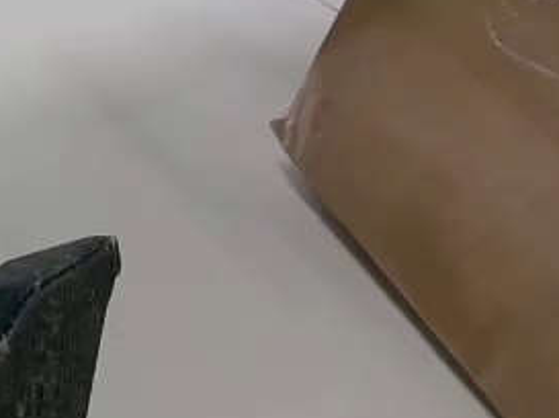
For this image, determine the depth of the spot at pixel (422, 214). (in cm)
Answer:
roughly 27.7 centimeters
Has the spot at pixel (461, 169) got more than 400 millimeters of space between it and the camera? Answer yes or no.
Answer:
no
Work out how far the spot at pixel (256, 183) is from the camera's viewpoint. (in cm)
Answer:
roughly 34.1 centimeters
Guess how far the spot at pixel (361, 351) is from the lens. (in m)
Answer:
roughly 0.270 meters
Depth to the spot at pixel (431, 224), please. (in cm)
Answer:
roughly 27.3 centimeters
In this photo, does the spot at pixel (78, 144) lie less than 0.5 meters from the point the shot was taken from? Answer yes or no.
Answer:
yes
